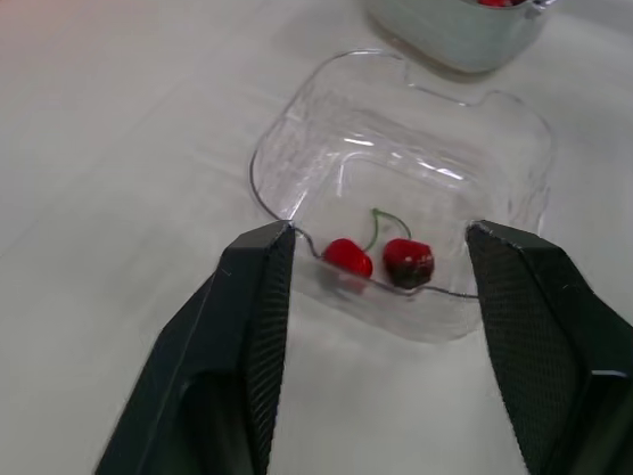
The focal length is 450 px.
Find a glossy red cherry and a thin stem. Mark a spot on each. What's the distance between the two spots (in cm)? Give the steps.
Glossy red cherry: pixel (409, 259), depth: about 25.8 cm
Thin stem: pixel (378, 213), depth: about 30.5 cm
Gap across the image: about 2.8 cm
Depth gap = 30.5 - 25.8 = 4.7 cm
Distance = sqrt(gap across the image^2 + depth gap^2) = sqrt(2.8^2 + 4.7^2) = 5.5 cm
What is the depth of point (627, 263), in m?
0.308
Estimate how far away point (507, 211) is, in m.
0.320
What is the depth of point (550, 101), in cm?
39.8
